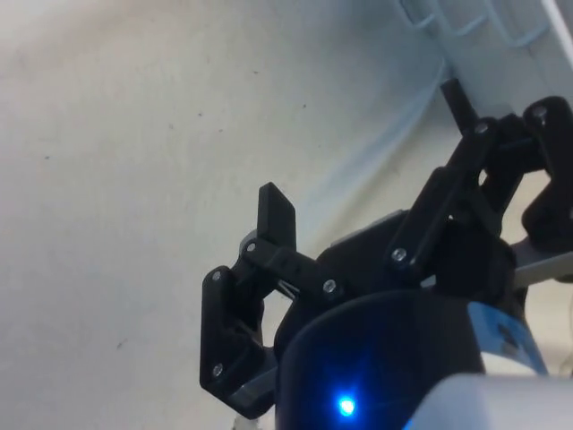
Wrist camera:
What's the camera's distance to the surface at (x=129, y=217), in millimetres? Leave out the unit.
549
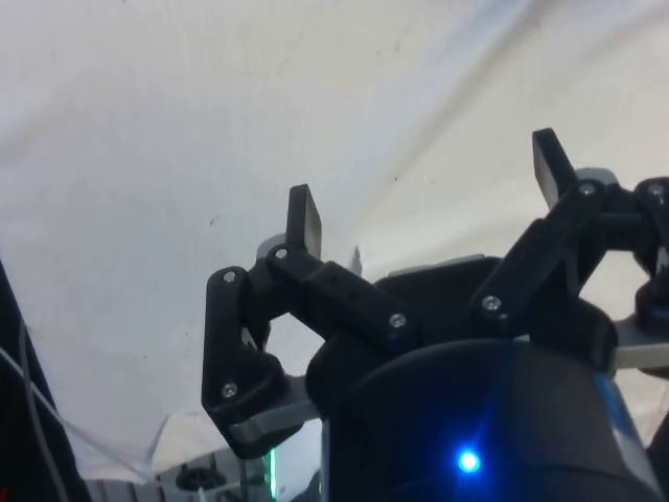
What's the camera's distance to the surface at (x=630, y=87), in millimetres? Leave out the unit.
590
